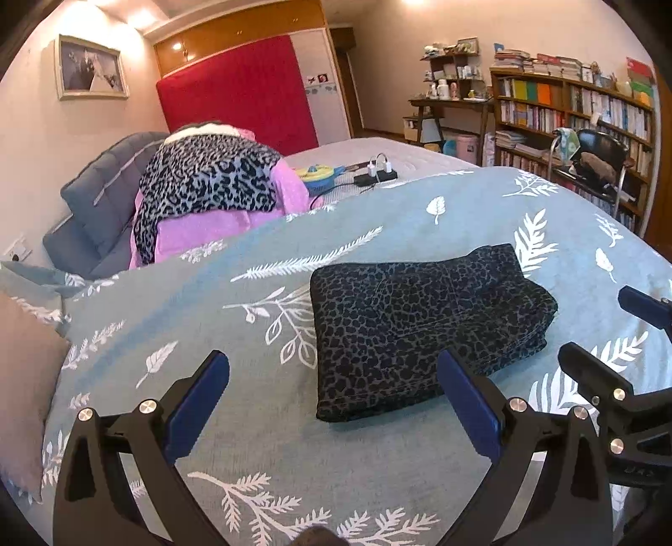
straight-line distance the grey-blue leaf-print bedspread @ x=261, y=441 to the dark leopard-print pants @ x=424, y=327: 22 centimetres.
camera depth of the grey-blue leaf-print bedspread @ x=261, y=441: 24 centimetres.
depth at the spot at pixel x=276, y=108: 269 centimetres.
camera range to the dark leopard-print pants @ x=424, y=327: 26 centimetres.
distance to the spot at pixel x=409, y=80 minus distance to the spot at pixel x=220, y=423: 269 centimetres.
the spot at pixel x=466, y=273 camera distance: 29 centimetres.
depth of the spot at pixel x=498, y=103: 168 centimetres.
